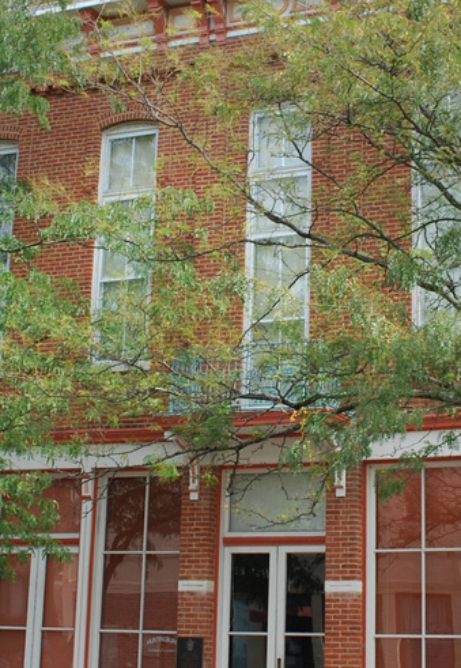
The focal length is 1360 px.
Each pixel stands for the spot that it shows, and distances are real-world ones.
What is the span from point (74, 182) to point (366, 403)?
28.9 ft

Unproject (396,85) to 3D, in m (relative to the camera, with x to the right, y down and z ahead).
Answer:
(1.46, -2.19, 11.84)

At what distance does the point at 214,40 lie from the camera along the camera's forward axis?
60.0 feet

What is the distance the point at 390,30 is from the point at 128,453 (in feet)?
25.4

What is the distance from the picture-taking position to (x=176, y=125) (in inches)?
587

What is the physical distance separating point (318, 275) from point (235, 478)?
5621 mm

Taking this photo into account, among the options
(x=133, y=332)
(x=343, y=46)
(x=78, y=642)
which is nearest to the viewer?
(x=343, y=46)

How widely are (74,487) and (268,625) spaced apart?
323cm

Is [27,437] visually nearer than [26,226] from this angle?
Yes

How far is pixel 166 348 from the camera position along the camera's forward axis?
1549cm

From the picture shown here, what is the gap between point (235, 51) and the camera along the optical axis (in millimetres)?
17594

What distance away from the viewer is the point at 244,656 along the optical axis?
17.0 m

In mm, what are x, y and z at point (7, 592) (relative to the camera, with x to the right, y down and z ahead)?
(-2936, 3384, 18653)

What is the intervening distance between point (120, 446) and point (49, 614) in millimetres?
2378

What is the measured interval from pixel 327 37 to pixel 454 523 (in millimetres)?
6481

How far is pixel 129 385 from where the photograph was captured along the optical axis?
1436 cm

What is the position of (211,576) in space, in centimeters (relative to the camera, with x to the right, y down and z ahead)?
(-22, 293, 1709)

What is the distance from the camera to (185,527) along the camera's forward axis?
17.3 metres

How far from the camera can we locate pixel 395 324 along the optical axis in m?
12.1

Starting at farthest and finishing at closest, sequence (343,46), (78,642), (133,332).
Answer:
(78,642) > (133,332) > (343,46)

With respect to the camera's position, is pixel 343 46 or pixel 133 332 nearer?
pixel 343 46

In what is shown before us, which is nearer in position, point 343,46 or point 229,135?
point 343,46

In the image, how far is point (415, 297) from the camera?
16.5 meters
